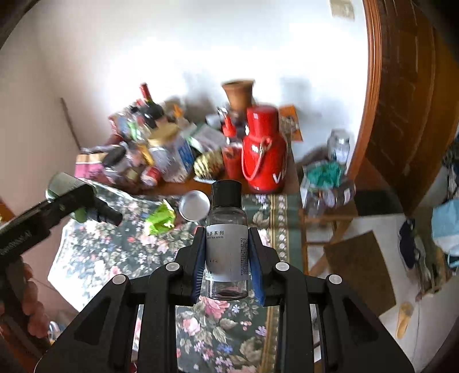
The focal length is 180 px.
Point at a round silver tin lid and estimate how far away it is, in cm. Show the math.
Location: (194, 205)
Edge pixels: (191, 221), (196, 190)
Apparent size = √((196 - 191)² + (221 - 190)²) = 31 px
True size ≈ 7.3 cm
Distance = focal length × true size / apparent size = 180 × 7.3 / 31 = 42.4 cm
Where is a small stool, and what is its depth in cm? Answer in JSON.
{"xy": [330, 219], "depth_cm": 63.1}
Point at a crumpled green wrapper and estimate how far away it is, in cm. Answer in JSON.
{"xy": [161, 219], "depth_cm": 39.8}
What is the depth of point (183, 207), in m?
0.404
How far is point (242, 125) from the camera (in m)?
0.393
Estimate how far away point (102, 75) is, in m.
0.529
